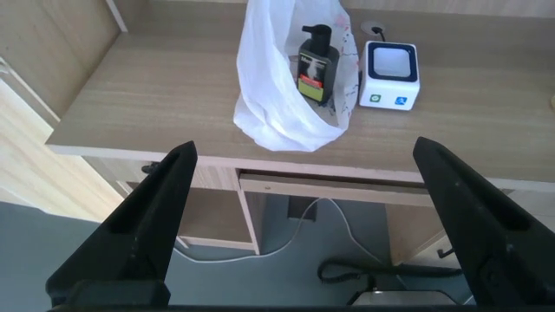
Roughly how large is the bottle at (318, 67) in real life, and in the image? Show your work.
Actual size ≈ 13.0 cm
Endpoints: (315, 101), (322, 24)
Size in pixels = √((322 - 315)² + (101 - 24)²) = 77 px
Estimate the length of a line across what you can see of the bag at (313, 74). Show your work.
Actual size ≈ 19.6 cm
Endpoints: (239, 73), (357, 76)
Size in pixels = √((357 - 239)² + (76 - 73)²) = 118 px
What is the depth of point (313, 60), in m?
0.454
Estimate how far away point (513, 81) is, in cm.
56.1
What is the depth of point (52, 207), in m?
0.986
